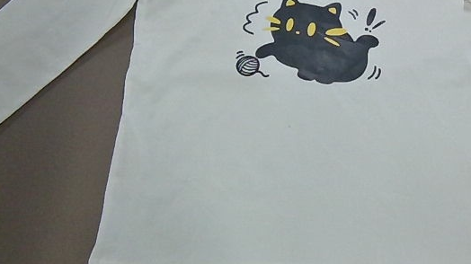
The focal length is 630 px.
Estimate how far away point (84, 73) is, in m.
0.849
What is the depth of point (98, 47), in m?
0.858
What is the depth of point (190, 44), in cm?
85.9
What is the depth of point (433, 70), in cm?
84.9
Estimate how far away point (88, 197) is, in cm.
79.1
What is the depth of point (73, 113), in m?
0.824
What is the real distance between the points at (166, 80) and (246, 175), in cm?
16.7
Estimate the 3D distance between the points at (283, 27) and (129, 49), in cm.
21.2
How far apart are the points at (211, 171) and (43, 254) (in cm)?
22.2
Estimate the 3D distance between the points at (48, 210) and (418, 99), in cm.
49.1
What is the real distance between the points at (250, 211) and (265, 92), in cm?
15.4
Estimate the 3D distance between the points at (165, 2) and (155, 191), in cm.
26.5
